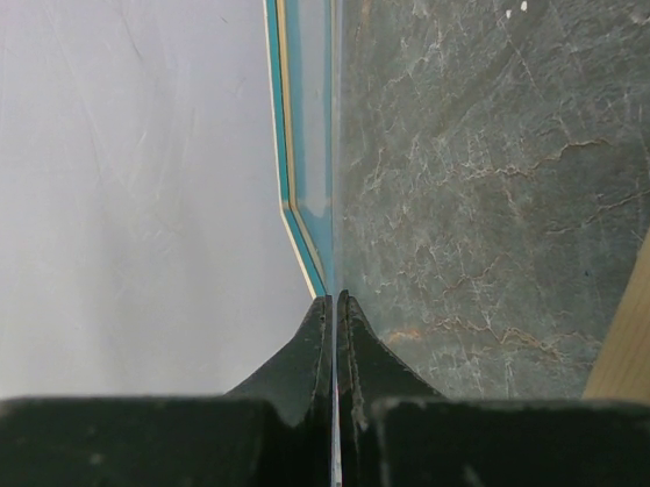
the spot at <392, 256> z-depth: 10.8 inches.
camera-to-spot at <444, 432> distance: 1.3 inches.
Euclidean distance the spot at <140, 138> to the spot at <392, 256>: 15.4 inches.
larger camera distance the spot at <619, 357> or the spot at <190, 113>: The spot at <190, 113>.
